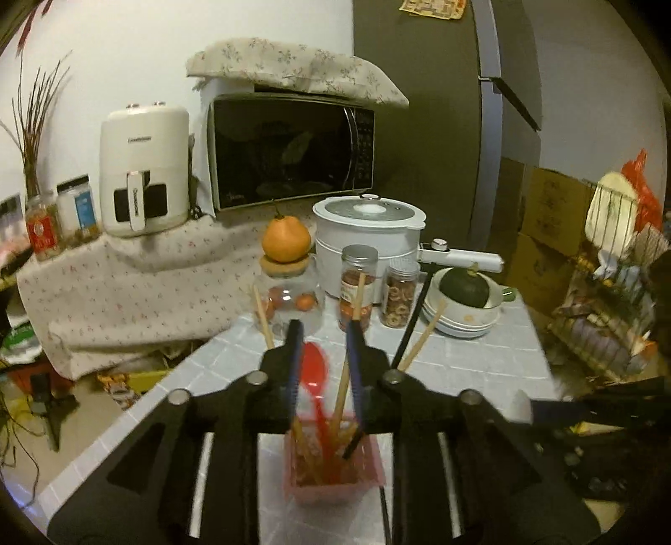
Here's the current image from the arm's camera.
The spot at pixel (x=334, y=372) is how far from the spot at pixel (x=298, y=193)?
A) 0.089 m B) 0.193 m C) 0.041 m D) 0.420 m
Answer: D) 0.420 m
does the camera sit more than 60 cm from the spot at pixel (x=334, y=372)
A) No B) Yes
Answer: A) No
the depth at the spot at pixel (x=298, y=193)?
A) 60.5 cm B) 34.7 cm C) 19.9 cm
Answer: A) 60.5 cm
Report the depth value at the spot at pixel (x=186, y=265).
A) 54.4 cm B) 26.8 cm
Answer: A) 54.4 cm
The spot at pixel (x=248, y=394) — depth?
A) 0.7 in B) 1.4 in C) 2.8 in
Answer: C) 2.8 in
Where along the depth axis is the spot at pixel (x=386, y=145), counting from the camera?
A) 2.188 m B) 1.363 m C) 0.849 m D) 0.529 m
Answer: C) 0.849 m
